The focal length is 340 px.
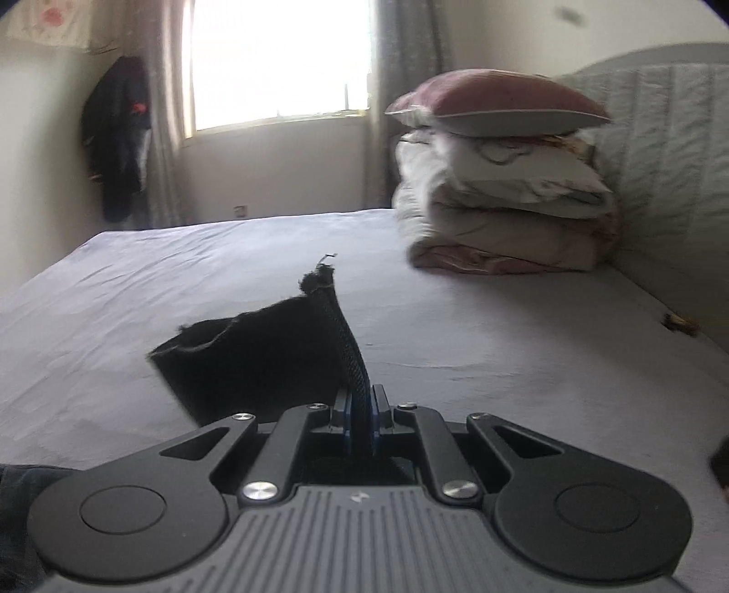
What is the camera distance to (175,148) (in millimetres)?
1850

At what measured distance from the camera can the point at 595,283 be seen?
0.605m

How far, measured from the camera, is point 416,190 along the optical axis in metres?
0.788

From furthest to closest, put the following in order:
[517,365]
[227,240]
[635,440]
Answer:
[227,240]
[517,365]
[635,440]

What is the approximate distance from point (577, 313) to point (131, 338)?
793 millimetres

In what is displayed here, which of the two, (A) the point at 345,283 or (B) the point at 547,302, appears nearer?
(B) the point at 547,302

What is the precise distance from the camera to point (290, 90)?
75.78 inches

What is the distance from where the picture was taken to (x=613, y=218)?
641mm

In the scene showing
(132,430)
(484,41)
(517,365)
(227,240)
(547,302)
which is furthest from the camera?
(484,41)

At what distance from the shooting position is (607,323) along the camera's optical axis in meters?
0.469

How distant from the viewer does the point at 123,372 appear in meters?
0.413

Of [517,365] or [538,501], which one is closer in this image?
[538,501]

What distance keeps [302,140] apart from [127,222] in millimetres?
1295

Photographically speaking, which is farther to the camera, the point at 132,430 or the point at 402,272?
the point at 402,272

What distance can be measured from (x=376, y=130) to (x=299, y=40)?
2.962ft

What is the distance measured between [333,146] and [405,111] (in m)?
1.304

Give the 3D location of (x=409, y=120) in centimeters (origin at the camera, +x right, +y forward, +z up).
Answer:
(14.5, 88.7, 55.9)

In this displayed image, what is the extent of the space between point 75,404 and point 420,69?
2.288 meters

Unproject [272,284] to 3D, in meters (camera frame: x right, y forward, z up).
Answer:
(-0.182, 0.681, 0.052)

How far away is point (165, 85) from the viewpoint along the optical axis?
160.5cm

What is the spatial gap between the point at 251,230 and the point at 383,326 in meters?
0.799

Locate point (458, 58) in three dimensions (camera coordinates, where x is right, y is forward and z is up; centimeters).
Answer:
(63.8, 170.2, 164.0)

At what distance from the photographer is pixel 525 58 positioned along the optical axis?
1143 mm
